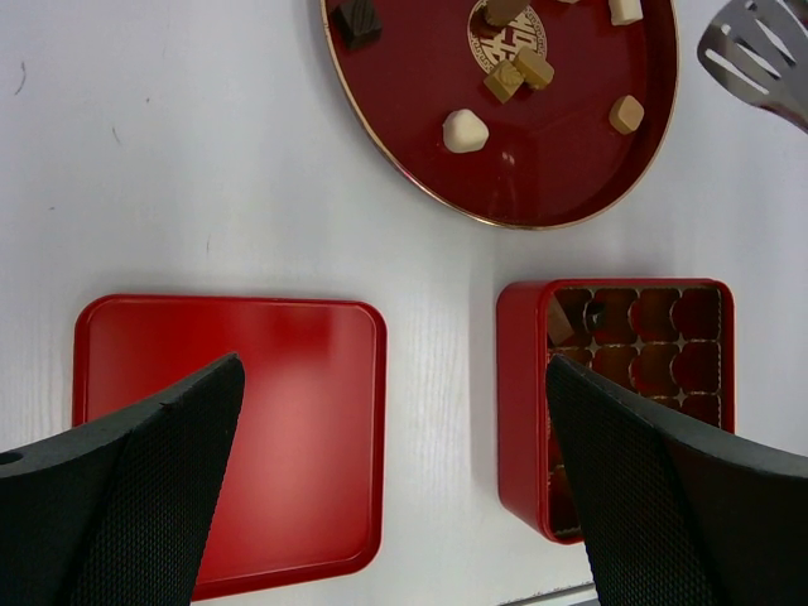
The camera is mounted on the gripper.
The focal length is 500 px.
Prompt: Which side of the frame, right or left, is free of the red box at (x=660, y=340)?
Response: left

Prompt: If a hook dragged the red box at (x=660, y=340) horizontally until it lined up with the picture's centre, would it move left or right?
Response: left

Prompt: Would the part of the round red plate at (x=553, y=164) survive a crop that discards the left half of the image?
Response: yes

